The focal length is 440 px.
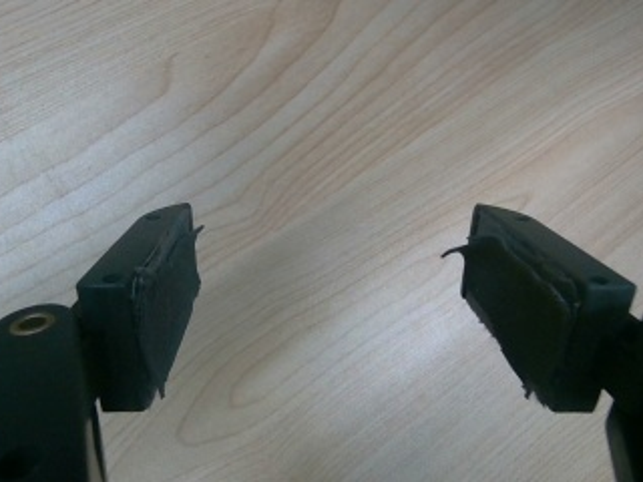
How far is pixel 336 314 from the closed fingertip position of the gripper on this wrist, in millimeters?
61

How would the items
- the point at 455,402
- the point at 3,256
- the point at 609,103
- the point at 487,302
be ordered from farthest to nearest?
the point at 609,103 > the point at 455,402 > the point at 3,256 > the point at 487,302

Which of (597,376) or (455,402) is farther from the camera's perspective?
(455,402)

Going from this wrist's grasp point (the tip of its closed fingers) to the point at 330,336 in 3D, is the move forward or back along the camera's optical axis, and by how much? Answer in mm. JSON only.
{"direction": "forward", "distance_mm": 55}

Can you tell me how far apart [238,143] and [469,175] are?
0.100 metres

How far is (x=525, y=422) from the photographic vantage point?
17.8 cm

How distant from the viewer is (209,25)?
0.183 m

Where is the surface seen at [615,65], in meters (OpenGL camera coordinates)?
(0.144, 0.086, -0.220)

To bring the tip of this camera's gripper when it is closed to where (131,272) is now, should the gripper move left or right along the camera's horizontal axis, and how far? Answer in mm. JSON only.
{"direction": "left", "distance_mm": 37}

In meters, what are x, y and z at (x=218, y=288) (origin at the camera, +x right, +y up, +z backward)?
(-0.039, -0.018, -0.164)

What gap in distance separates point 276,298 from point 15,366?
11.1 cm

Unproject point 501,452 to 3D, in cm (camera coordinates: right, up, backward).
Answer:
(7.0, -8.3, -17.4)

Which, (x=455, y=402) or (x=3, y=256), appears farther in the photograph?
(x=455, y=402)

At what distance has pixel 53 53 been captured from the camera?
6.61 inches

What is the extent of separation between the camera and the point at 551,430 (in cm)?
18.0

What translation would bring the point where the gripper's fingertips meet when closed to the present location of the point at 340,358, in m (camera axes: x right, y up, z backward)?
(0.003, -0.038, -0.055)

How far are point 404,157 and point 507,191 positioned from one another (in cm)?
4.9

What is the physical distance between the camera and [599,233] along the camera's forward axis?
201 millimetres

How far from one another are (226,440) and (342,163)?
0.382 feet

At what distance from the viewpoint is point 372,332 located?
173 mm

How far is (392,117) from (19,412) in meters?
0.172

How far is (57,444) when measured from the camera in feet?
0.161

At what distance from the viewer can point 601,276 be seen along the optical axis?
0.075 meters

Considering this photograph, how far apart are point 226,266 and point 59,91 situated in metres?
0.095

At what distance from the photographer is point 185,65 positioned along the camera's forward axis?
178 millimetres

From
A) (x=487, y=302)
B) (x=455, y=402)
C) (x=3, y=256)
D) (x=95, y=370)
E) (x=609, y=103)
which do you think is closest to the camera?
(x=95, y=370)

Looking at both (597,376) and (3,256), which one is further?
(3,256)
